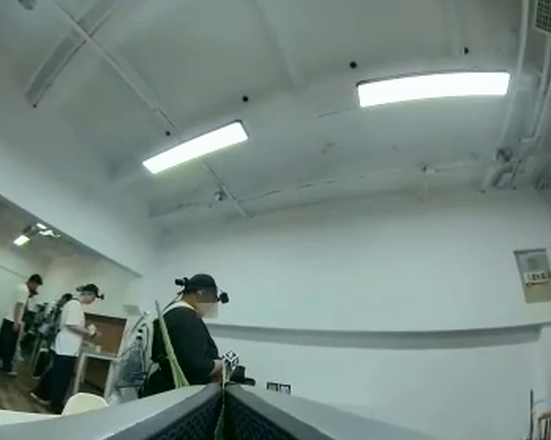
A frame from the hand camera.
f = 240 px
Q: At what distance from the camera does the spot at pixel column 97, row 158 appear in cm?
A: 286 centimeters
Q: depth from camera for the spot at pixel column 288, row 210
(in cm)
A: 328 centimeters
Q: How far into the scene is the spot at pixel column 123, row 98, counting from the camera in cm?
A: 226 centimeters
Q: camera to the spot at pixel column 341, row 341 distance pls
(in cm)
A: 223 centimeters
